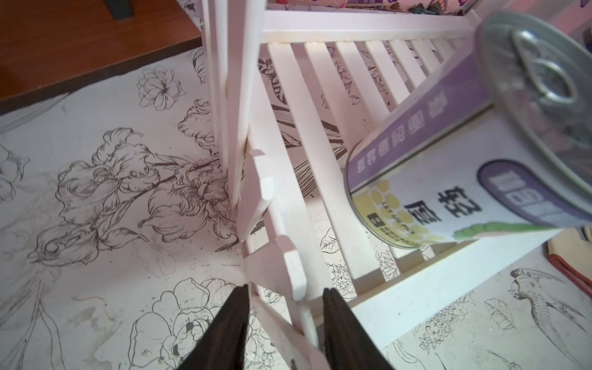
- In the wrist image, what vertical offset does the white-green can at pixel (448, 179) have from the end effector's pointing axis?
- 0.06 metres up.
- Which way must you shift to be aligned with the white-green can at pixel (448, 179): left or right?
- Right.
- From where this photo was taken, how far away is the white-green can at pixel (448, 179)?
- 0.07 metres.
